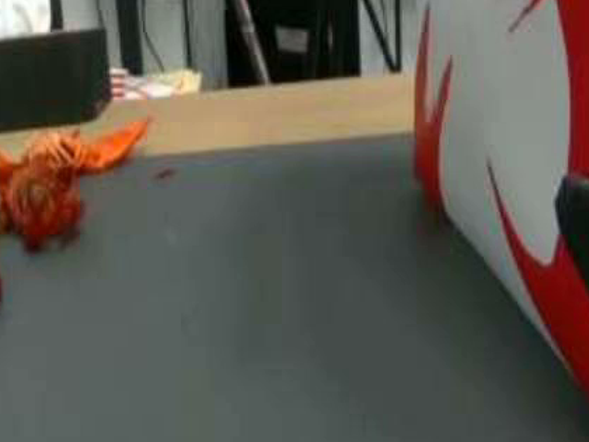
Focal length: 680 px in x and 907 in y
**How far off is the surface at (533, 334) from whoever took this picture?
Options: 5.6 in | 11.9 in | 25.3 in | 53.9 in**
11.9 in

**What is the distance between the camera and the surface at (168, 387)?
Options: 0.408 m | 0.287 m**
0.287 m

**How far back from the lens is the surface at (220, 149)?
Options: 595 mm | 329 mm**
595 mm

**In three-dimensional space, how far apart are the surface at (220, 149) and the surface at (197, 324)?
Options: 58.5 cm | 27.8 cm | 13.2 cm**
27.8 cm

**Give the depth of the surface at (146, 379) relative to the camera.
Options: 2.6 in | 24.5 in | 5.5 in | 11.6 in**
11.6 in

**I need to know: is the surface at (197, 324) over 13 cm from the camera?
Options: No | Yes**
Yes

